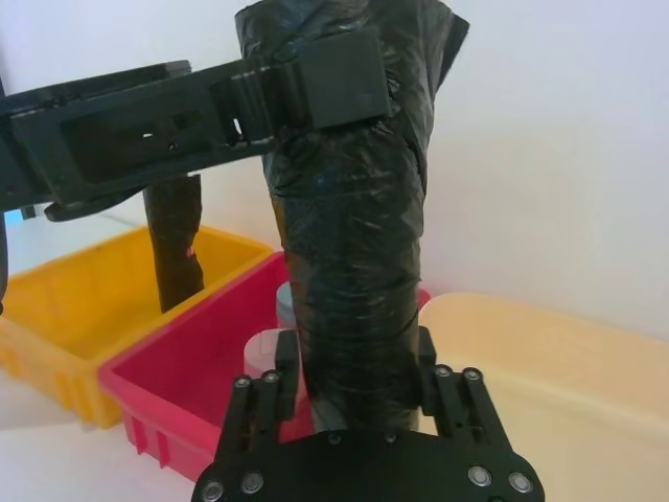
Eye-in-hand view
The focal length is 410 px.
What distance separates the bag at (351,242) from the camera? 4.5 inches
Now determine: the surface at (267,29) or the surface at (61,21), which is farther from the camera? The surface at (61,21)
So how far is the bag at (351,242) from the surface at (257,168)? 16.1 inches
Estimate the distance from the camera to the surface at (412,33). 4.3 inches
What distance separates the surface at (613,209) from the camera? 13.4 inches
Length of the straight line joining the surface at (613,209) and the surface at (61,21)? 29.0 inches
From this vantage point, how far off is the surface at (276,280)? 17.7 inches
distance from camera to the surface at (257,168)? 19.7 inches
